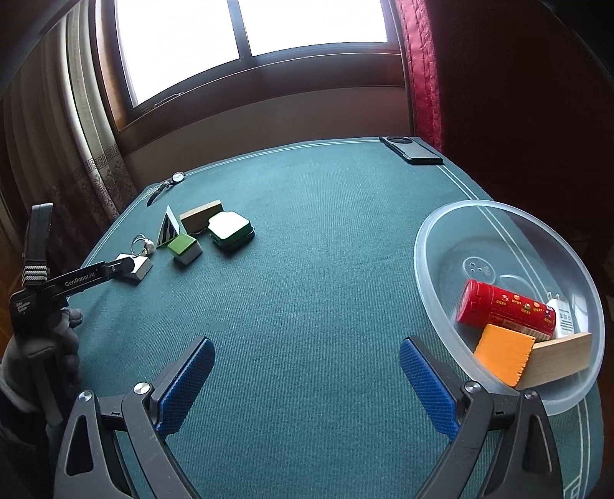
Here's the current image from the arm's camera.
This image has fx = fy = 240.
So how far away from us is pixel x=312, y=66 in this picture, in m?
0.482 m

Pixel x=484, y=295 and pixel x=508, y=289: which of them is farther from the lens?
pixel x=508, y=289

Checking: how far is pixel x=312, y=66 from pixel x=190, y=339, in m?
0.709 m

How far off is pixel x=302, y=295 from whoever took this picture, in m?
0.201 m

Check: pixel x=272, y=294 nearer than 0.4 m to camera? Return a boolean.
true

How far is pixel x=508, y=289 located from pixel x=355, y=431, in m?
0.185 m

